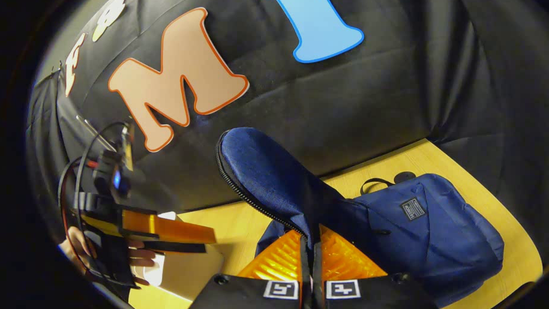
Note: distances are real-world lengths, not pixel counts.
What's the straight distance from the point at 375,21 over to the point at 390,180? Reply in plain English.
A string stretched from the point at 375,21 to the point at 390,180 would measure 45cm.
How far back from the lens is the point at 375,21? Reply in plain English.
The depth of the point at 375,21 is 29cm.
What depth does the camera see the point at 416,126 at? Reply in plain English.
Looking through the camera, the point at 416,126 is about 43cm away.
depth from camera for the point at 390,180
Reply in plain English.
In camera coordinates, the point at 390,180 has a depth of 41cm.
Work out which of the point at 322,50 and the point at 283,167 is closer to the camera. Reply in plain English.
Looking at the point at 322,50 and the point at 283,167, what sits nearer the lens is the point at 283,167.
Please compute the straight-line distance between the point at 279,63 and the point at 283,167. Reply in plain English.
The vector from the point at 279,63 to the point at 283,167 has a length of 33cm.
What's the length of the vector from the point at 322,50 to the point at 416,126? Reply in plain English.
The point at 416,126 lies at a distance from the point at 322,50 of about 36cm.
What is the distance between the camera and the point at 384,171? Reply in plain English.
From the lens, the point at 384,171 is about 45cm away.
